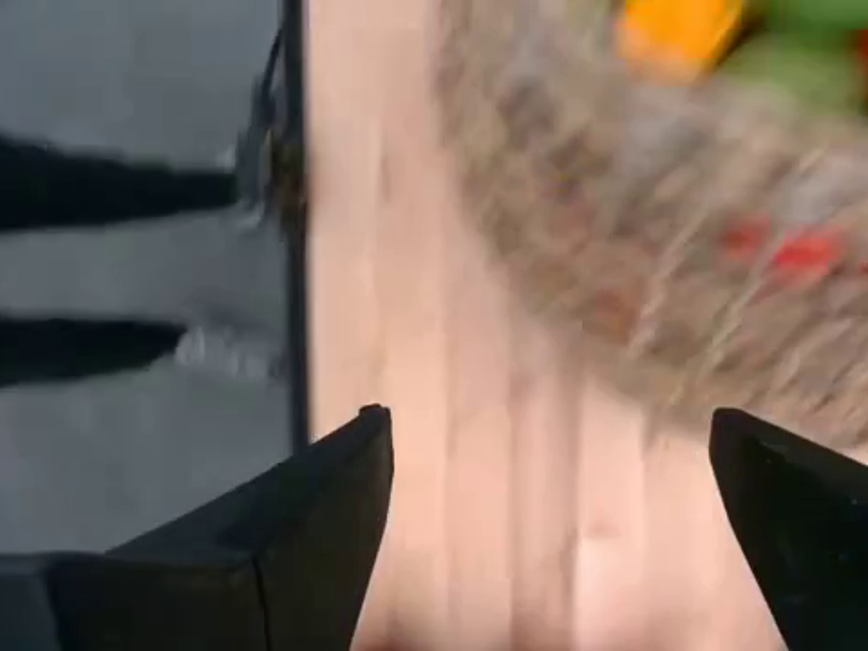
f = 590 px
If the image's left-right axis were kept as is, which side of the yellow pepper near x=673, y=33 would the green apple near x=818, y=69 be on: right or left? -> Right.
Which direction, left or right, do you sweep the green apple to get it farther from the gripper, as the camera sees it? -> Right.
